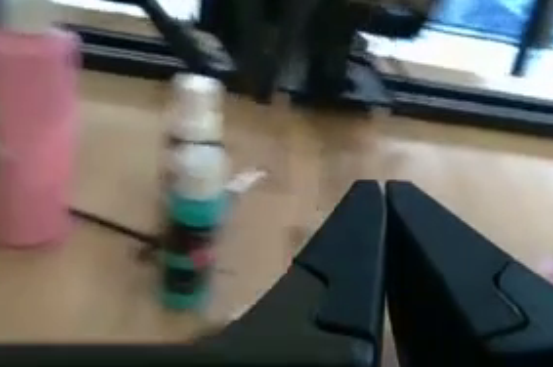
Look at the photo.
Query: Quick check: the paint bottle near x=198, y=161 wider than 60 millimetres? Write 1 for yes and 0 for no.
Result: 0
